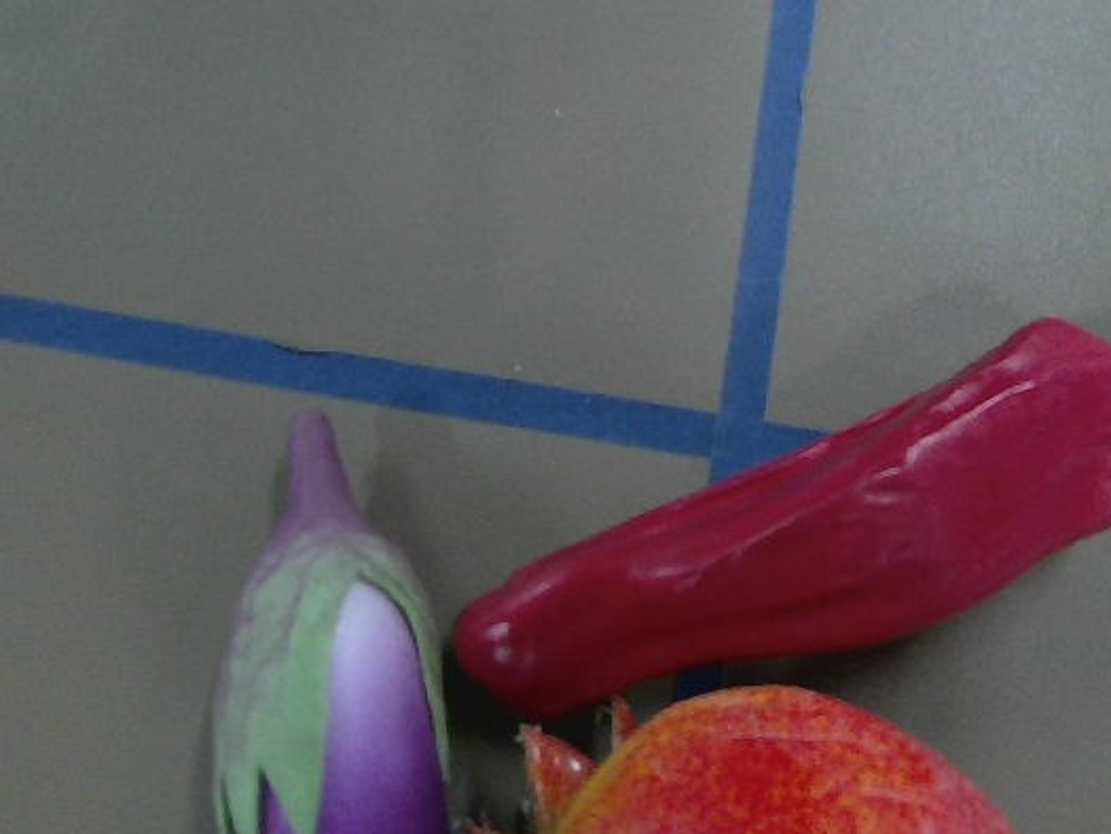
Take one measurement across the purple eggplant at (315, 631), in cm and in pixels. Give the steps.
Physical size ≈ 3.4 cm
Opposite edges: (235, 631), (436, 631)
Size in the image = 436 − 235 = 201 px
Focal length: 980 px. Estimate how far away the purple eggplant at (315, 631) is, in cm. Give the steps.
Depth = focal length × physical size ÷ size in the image = 980 × 3.4 ÷ 201 = 16.6 cm
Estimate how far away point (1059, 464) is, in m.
0.177
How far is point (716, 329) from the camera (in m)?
0.209
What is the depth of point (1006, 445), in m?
0.175
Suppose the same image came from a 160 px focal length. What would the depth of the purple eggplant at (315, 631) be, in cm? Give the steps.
Depth = focal length × physical size ÷ size in the image = 160 × 3.4 ÷ 201 = 2.7 cm
